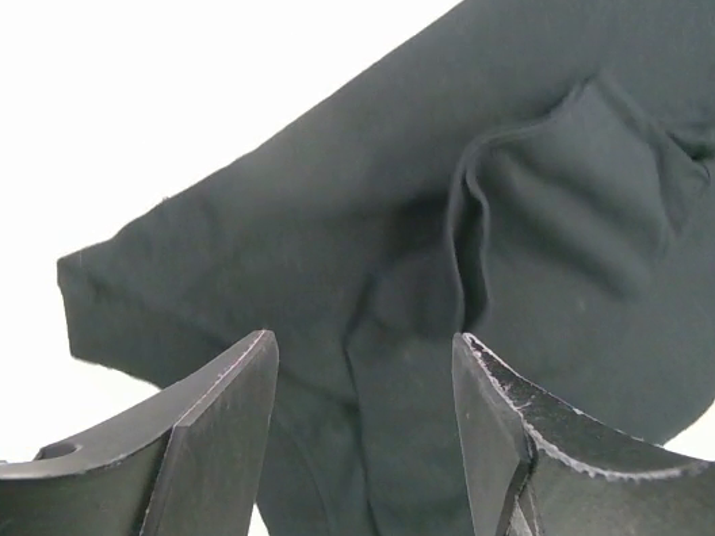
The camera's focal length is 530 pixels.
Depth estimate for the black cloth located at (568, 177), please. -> about 24.6 cm
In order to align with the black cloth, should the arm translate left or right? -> right
